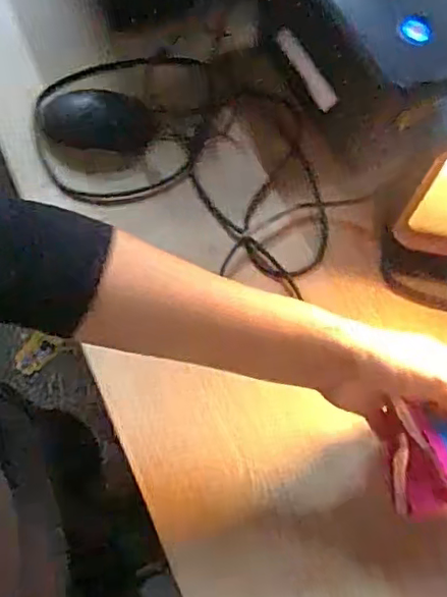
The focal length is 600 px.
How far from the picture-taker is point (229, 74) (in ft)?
1.95

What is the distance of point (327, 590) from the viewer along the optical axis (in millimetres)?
515

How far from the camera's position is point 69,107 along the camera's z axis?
576mm

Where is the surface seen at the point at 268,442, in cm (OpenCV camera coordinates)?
(3.7, 11.7, 54.2)

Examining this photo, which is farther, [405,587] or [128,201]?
[128,201]

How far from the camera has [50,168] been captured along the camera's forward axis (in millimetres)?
569

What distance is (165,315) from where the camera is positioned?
410 mm

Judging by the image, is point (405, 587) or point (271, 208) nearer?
point (405, 587)

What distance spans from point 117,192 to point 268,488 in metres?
0.29

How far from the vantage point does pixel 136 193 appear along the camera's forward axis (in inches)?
22.57

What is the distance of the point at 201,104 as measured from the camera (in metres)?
0.59

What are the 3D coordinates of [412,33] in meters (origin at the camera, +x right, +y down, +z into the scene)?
(0.154, -0.215, 0.462)

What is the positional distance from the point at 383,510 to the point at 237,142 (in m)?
0.35

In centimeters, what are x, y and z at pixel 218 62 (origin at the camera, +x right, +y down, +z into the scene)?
(-0.5, -24.7, 59.6)

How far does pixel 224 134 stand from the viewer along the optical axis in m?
0.59

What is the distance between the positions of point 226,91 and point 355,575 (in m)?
0.44

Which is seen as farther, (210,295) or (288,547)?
(288,547)

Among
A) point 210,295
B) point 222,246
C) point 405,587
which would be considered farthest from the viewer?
point 222,246

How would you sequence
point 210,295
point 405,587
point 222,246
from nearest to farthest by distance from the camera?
1. point 210,295
2. point 405,587
3. point 222,246

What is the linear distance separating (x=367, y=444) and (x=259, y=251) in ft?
0.61

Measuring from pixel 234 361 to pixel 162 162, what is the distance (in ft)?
0.79

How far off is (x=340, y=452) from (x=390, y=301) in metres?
0.14

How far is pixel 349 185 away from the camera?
572mm
